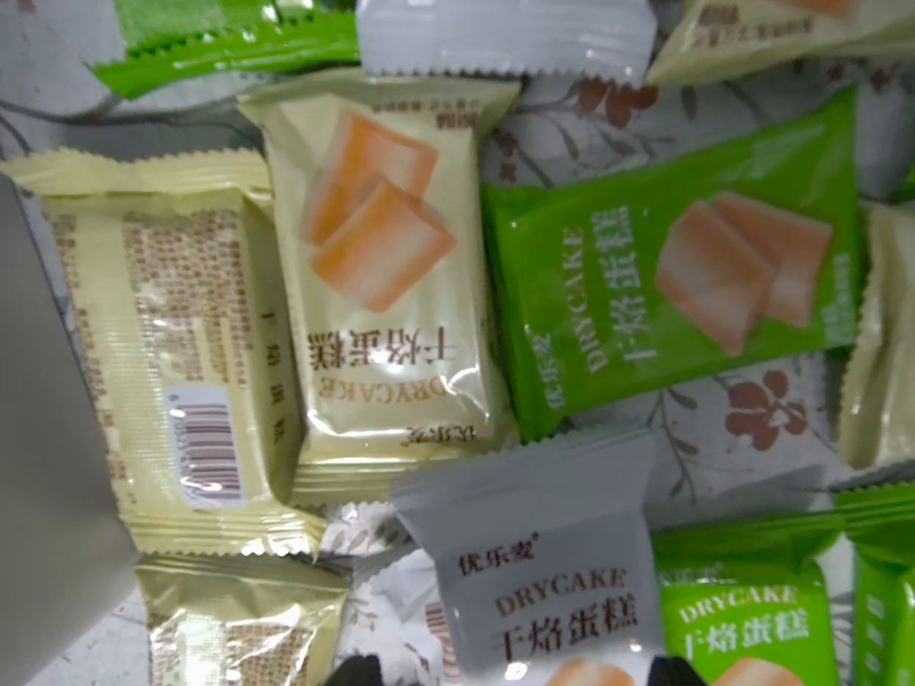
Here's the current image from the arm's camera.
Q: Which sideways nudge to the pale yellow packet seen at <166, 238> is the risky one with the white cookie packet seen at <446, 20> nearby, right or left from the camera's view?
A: Right
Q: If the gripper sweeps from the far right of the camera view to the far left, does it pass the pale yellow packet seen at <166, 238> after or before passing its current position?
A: After
